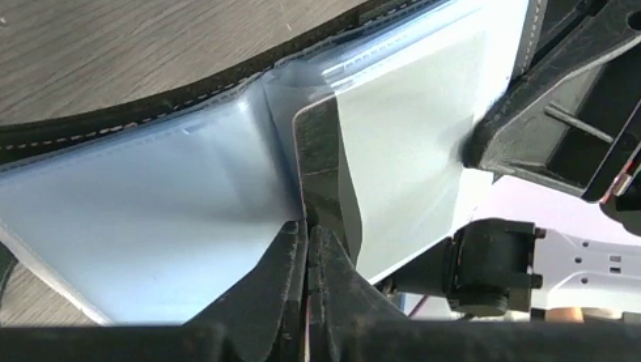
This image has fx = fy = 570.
Tell me which of the point at [50, 224] and the point at [449, 113] is more distant from the lens. The point at [449, 113] is more distant.
I need to know which of the point at [229, 166] and the point at [398, 231] is farther from the camera. the point at [398, 231]
Say which is nearer to the lens: the point at [478, 114] or the narrow black strip at [329, 173]. I'd say the narrow black strip at [329, 173].
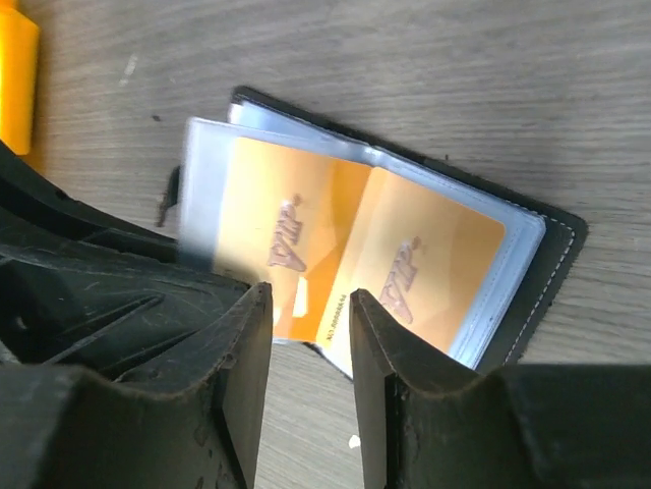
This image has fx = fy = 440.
Tell me which of the orange-tan credit card at [425, 274] and the point at [642, 22] is more distant from the lens. The orange-tan credit card at [425, 274] is more distant.
I need to know which of the point at [366, 314] and the point at [145, 181] is farther from the camera. the point at [145, 181]
Say which is nearer to the lens: the point at [142, 114] or the point at [292, 170]. I'd say the point at [292, 170].
